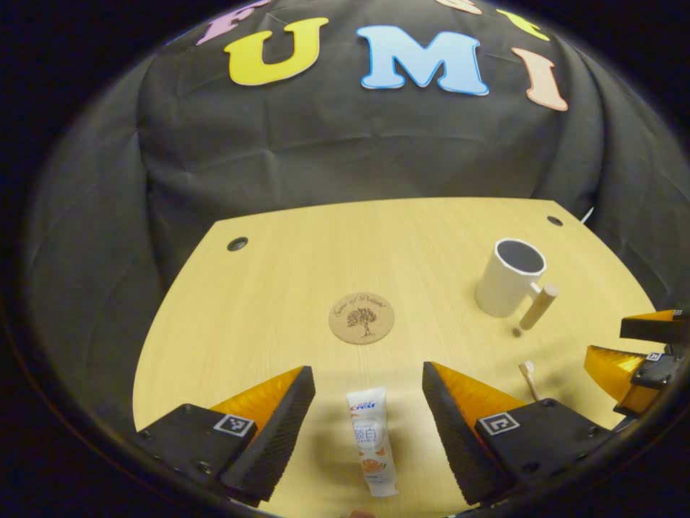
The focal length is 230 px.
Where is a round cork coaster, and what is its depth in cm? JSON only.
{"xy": [361, 319], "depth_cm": 33.9}
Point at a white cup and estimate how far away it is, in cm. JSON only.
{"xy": [504, 272], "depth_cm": 27.4}
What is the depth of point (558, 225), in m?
0.567
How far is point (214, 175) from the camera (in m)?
0.643
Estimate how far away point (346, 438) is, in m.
0.188
